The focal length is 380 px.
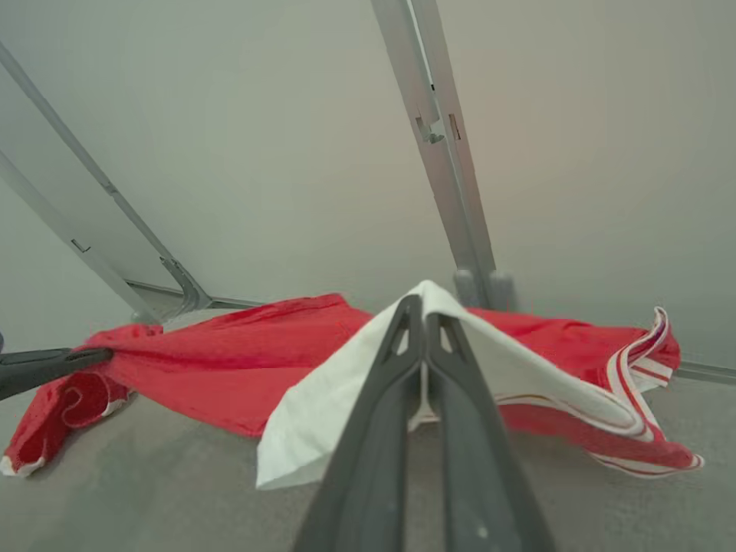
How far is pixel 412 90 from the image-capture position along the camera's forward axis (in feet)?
1.545

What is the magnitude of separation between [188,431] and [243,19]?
1.724ft

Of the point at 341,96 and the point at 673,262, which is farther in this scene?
the point at 341,96

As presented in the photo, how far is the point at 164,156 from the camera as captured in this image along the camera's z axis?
0.819 metres

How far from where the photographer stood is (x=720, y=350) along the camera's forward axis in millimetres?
468

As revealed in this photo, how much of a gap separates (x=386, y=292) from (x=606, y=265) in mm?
397

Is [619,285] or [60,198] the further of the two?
[60,198]

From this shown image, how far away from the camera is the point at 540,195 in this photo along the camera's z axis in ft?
1.540

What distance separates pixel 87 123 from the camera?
878mm

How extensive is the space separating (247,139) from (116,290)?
23.33 inches

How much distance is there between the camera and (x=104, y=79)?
0.753m

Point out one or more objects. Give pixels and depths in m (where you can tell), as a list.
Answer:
- grey metal post (448, 192): 0.538 m
- garment (225, 361)

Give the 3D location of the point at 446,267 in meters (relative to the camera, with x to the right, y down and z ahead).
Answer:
(0.136, -0.013, 0.636)

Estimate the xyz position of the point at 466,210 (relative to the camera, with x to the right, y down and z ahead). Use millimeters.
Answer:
(146, -96, 542)

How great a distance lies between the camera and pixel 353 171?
60.3 cm

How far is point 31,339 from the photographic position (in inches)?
34.28

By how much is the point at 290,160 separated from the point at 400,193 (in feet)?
0.667
